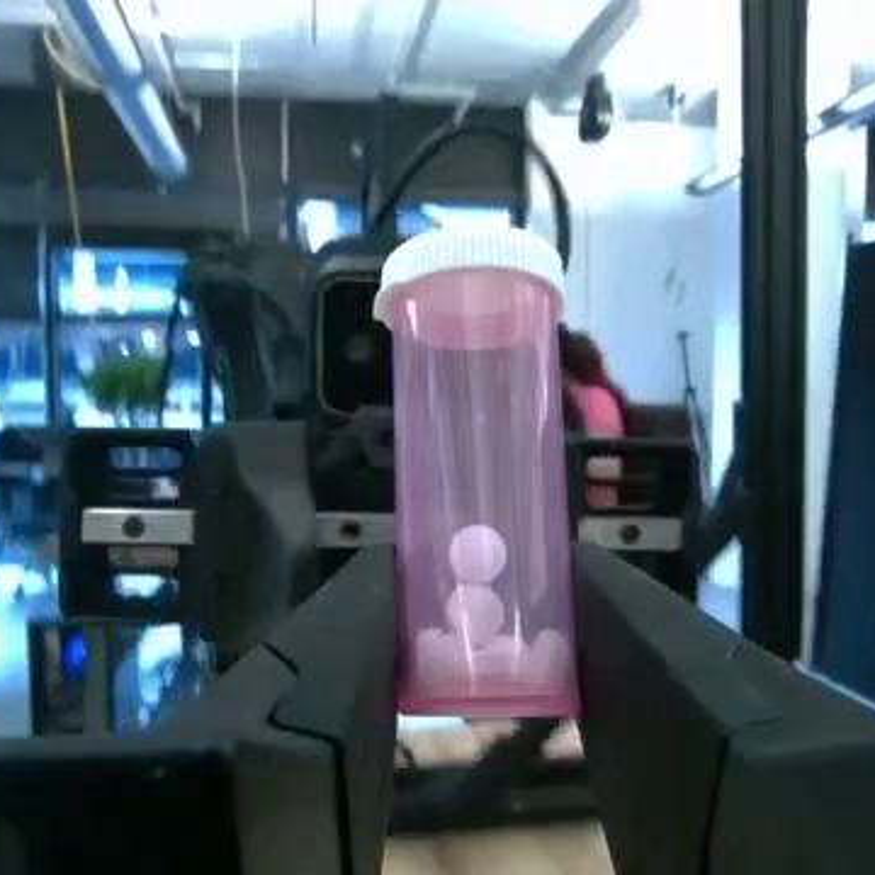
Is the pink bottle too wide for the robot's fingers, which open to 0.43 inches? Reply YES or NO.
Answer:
YES.
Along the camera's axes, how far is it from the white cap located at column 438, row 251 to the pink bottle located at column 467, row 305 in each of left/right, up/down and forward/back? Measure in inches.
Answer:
right: 0.1, down: 0.3 and back: 0.0
